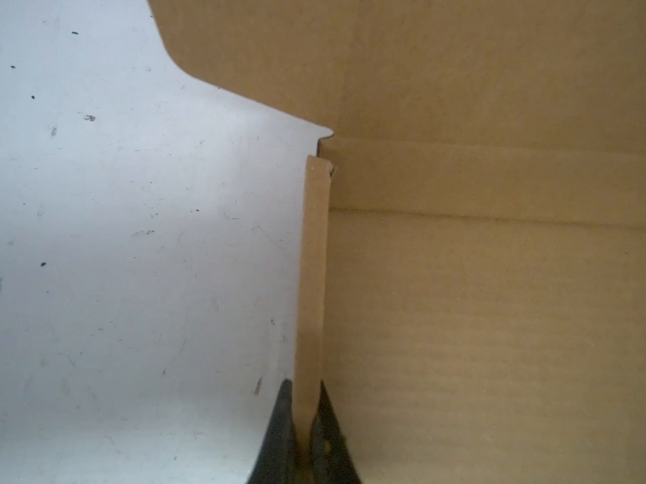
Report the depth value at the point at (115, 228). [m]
Close to 0.154 m.
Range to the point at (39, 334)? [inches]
Close to 5.5 in.
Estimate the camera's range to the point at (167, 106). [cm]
I'd say 17.4 cm.
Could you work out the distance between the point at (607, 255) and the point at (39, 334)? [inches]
Best guess: 11.9 in.
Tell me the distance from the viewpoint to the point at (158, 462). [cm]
Looks like 13.4 cm.
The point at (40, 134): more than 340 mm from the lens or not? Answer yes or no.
no
